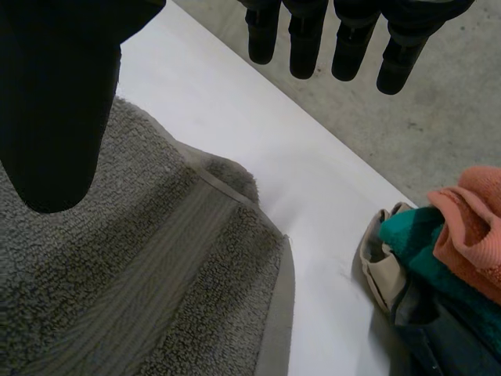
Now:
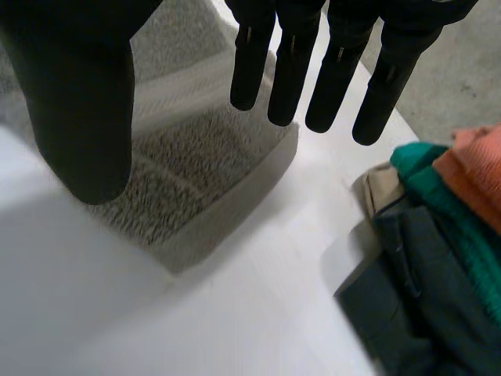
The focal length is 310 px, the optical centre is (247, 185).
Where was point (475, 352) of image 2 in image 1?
out of view
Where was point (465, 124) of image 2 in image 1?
[421, 157]
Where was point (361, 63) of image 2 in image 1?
[311, 117]
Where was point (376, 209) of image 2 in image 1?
[388, 304]
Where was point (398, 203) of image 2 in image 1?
[407, 291]
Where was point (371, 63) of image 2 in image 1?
[320, 116]
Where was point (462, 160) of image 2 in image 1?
[469, 259]
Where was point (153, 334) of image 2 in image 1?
out of view
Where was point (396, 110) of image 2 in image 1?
[355, 153]
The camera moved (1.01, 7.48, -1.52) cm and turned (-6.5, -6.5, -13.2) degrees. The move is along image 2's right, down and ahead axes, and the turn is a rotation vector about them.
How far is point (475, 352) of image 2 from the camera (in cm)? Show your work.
Same point in image 1: out of view, so can't triangulate
Estimated depth ≈ 18.4 cm
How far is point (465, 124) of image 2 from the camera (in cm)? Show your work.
Same point in image 1: (421, 157)
Lens distortion: small
With the camera's turn undone = (421, 157) rotated by (6.5, 6.5, 13.2) degrees = (479, 166)
Disparity in y = 166 - 124 = 42 px
Pixels from centre = 166 - 185 = -19 px
Depth = (focal length * move down - pixels from centre * move ahead) / disparity = (310 * 7.48 - (-19) * (-1.52)) / 42 = (2318.8 - 28.88) / 42 = 2289.92 / 42 = 54.5 cm
